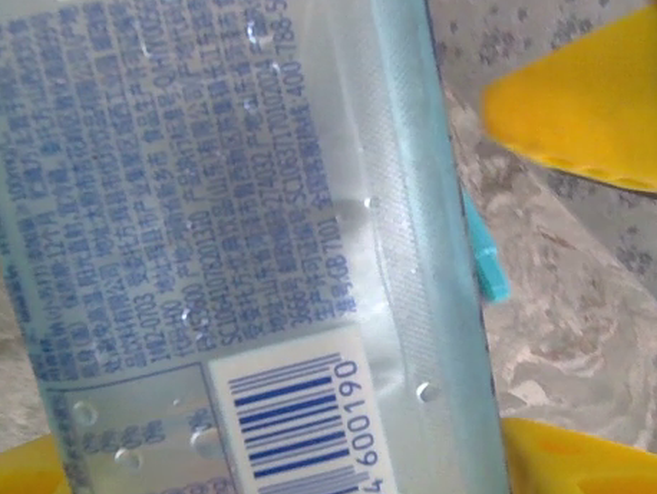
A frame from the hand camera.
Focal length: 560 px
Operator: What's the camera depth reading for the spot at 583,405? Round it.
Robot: 44 centimeters
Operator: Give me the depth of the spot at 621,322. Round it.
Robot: 52 centimeters
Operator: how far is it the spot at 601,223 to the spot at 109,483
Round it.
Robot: 68 centimeters
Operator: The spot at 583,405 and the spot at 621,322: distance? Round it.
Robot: 12 centimeters
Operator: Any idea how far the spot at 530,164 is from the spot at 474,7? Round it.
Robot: 21 centimeters
